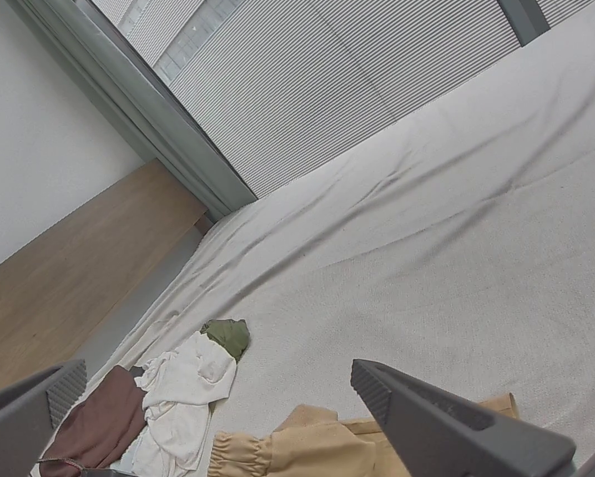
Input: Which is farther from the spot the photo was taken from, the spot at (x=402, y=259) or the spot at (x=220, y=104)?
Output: spot at (x=220, y=104)
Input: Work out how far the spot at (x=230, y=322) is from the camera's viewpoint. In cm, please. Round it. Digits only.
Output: 51
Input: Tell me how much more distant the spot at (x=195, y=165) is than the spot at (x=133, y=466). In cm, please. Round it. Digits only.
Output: 95
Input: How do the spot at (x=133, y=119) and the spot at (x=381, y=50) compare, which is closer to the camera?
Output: spot at (x=381, y=50)
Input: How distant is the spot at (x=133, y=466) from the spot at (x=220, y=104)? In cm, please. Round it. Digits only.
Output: 132
